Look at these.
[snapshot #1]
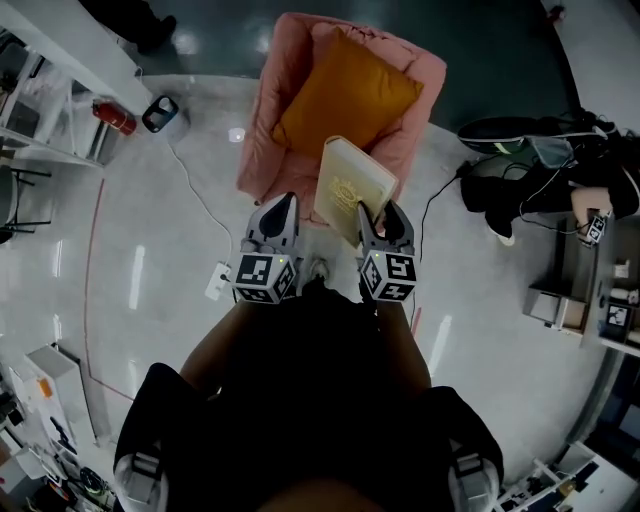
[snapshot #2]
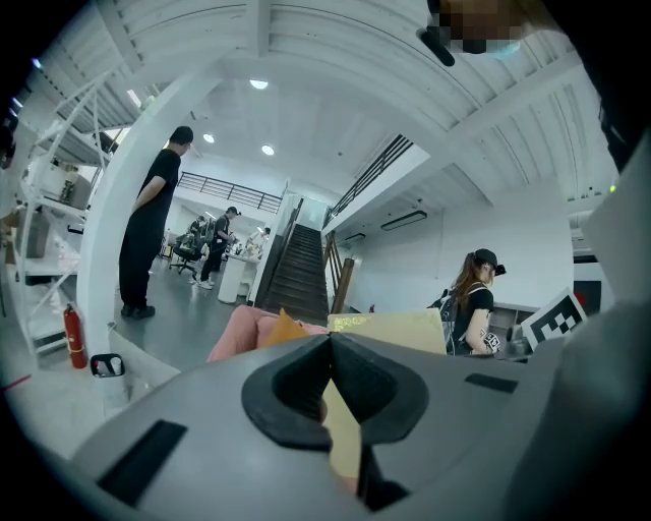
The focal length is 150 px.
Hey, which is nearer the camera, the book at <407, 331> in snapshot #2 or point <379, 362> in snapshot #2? point <379, 362> in snapshot #2
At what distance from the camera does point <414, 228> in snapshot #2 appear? 3.15 metres
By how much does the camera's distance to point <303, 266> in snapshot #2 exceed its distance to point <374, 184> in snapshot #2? 1.37 metres
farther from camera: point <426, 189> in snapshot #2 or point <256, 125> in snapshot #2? point <256, 125> in snapshot #2
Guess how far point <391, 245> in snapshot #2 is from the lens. 3.80 metres
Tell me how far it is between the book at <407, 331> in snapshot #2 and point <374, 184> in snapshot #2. 3.00 metres
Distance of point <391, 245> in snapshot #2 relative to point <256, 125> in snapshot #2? 5.59 metres
